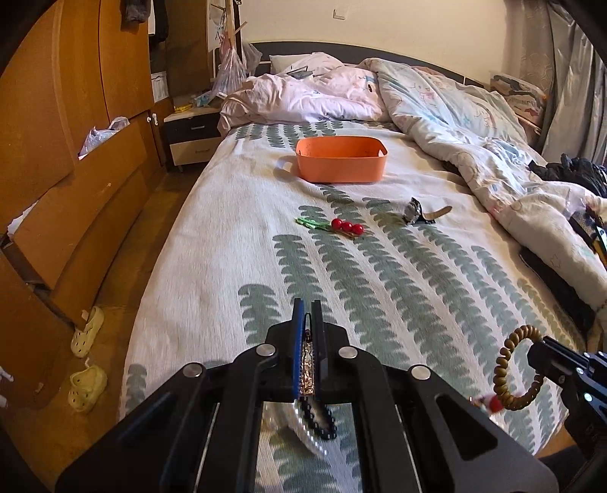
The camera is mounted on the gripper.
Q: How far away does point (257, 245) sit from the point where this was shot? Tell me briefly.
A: The camera sees point (257, 245) at a depth of 34.5 cm.
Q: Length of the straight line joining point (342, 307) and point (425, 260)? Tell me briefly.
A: Straight-line distance, point (342, 307) to point (425, 260): 15.2 cm.
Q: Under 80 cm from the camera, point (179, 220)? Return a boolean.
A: True
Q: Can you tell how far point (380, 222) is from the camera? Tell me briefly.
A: In camera coordinates, point (380, 222) has a depth of 39.7 cm.
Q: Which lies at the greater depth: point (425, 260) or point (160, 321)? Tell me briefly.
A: Of point (425, 260) and point (160, 321), the one farther from the camera is point (425, 260).
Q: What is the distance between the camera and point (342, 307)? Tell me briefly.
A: Along the camera's viewing axis, point (342, 307) is 28.0 cm out.
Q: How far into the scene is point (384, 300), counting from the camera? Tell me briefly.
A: In this image, the depth of point (384, 300) is roughly 28.4 cm.
